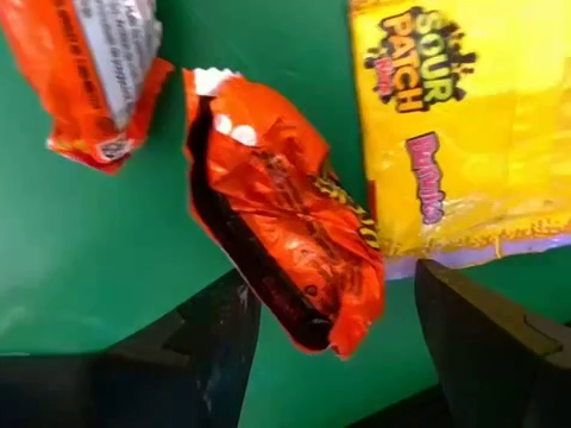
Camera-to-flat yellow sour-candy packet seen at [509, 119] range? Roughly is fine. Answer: 0.09 m
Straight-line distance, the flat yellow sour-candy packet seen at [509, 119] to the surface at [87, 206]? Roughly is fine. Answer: 0.11 m
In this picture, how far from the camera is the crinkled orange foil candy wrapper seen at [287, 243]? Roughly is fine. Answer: 0.09 m
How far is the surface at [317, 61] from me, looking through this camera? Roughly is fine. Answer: 0.09 m
